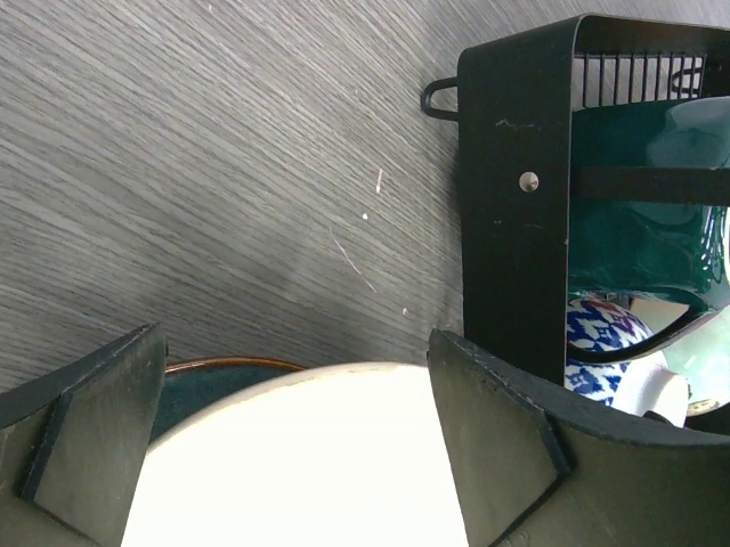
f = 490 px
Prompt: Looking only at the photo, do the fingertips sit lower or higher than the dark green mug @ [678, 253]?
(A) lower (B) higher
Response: (A)

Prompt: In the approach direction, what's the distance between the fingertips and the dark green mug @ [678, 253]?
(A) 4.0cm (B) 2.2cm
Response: (A)

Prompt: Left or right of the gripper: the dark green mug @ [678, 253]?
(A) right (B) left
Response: (A)

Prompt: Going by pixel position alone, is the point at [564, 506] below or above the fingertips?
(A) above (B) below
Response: (B)

